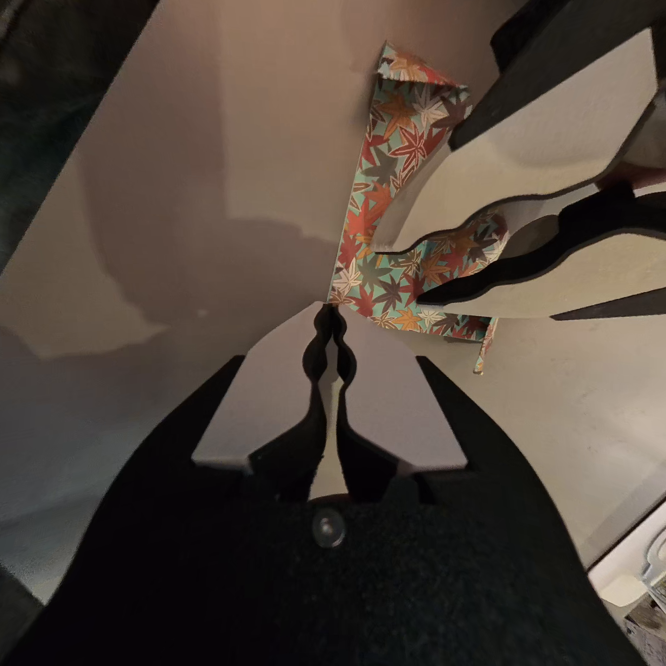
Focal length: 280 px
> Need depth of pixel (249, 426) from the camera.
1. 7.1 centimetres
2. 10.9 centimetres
1
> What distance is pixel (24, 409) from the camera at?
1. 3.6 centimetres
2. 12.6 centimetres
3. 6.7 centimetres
2
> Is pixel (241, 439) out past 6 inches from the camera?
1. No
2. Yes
1
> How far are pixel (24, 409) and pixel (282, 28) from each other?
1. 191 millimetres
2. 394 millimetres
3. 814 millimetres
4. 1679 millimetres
1
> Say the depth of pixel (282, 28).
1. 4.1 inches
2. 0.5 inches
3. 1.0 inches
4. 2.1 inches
1
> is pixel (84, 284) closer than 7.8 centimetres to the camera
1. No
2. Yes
1
